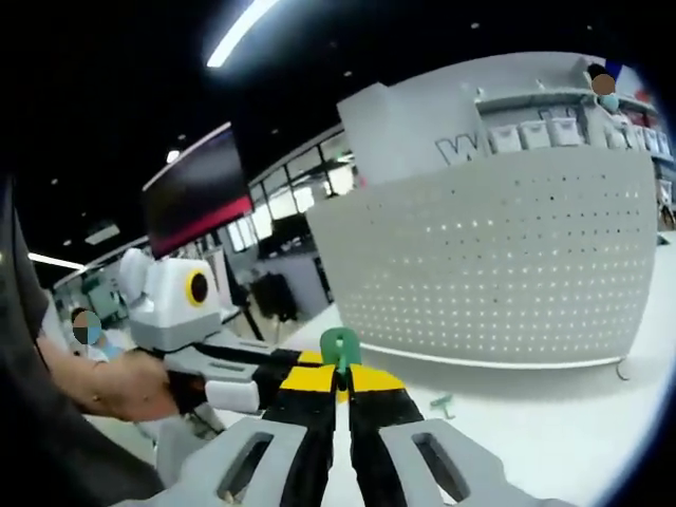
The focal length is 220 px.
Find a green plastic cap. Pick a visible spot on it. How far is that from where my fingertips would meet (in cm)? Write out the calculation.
Where the fingertips would meet: pixel (360, 352), depth: about 12.8 cm
Green plastic cap: pixel (339, 346), depth: about 12.4 cm
Forward = object depth - fingertip depth = 12.4 - 12.8 = -0.4 cm
Right of the fingertips: about -1.3 cm
Down from the fingertips: about -0.5 cm
Total distance = sqrt(forward^2 + right^2 + down^2) = sqrt((-0.4)^2 + (-1.3)^2 + (-0.5)^2) = 1.4 cm
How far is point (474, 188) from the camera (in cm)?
26.5
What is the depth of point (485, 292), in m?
0.31
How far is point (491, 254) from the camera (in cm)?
28.1
